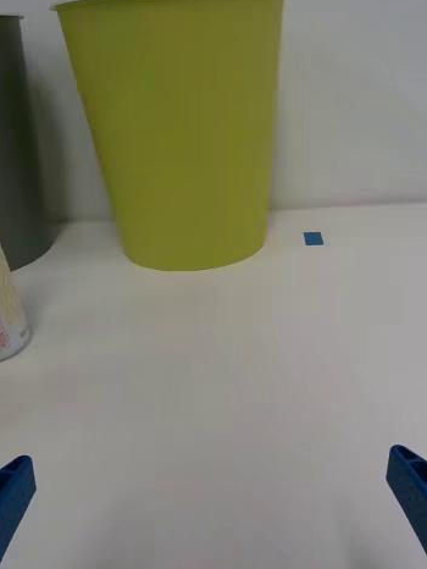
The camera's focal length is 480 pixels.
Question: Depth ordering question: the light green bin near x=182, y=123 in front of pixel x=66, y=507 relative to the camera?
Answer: no

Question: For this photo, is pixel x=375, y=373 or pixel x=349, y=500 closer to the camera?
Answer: pixel x=349, y=500

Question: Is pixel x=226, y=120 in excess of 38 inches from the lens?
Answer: no

